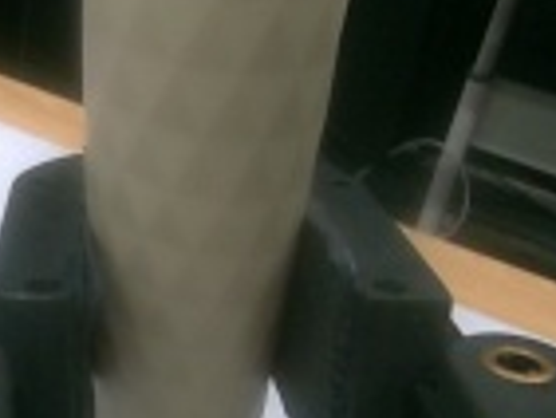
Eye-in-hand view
What's farther from the viewpoint: the point at (345, 266) or the point at (530, 1)?
point at (530, 1)
What is the distance between the camera and the point at (147, 384) (cm)? Digits only.
9.1
In this image, which is closer: the point at (554, 25) or the point at (400, 416)?
point at (400, 416)
Not the pixel distance, the real one: how far is the point at (554, 25) from the point at (147, 384) (cm)? Digits only.
175.4
Determine the distance from the point at (210, 136) to the point at (246, 143). Answer in cm. Digits only.
0.3
From the camera, how far is the point at (246, 143) (cm)? Digits only.
7.6
Work out how far the point at (210, 136) is from the camera's viewpoint. Answer in cm. Digits only.
7.5
